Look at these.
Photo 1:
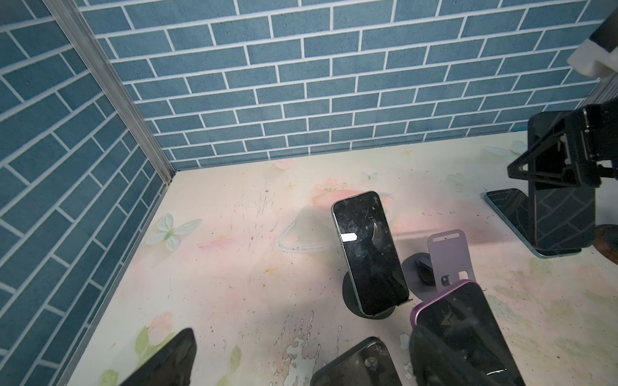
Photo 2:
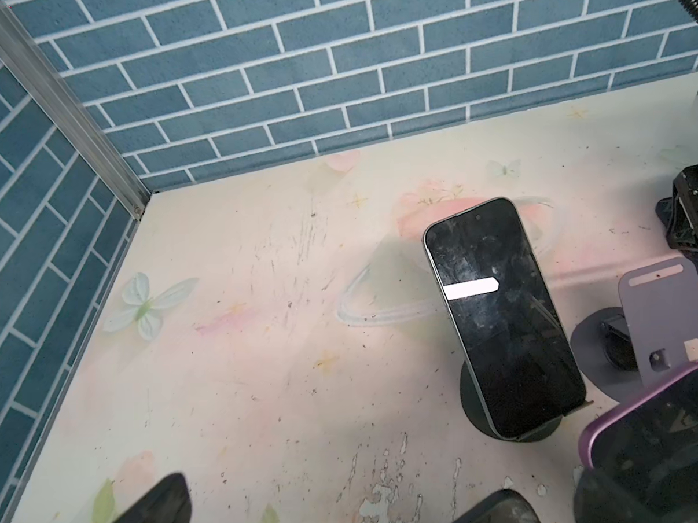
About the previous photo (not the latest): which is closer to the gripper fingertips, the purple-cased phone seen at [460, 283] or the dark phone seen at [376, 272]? purple-cased phone
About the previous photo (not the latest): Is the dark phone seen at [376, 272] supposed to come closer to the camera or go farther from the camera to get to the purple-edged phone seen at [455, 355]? closer
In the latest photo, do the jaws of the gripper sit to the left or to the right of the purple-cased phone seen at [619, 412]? left
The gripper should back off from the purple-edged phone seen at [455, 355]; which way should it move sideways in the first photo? left
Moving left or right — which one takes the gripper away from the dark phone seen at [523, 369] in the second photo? left
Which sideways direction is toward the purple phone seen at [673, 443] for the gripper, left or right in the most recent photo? right
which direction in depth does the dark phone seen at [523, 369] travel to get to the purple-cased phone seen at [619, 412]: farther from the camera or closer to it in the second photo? closer
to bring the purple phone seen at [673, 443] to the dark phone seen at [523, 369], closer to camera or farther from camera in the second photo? farther
